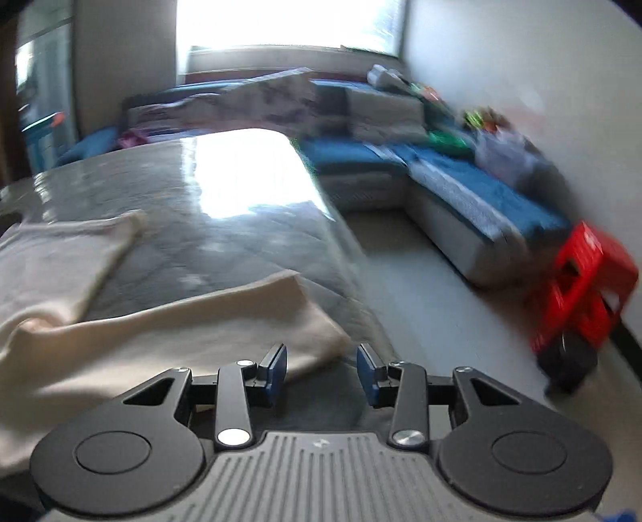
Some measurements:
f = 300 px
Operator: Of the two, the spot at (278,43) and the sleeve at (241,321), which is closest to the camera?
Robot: the sleeve at (241,321)
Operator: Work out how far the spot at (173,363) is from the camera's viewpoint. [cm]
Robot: approx. 16.5 cm
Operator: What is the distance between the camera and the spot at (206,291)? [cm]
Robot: approx. 22.8 cm
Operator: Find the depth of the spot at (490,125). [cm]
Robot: approx. 158.2 cm
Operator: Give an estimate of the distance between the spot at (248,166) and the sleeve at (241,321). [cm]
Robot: approx. 32.8 cm
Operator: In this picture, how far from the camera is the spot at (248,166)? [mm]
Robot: approx. 443 mm
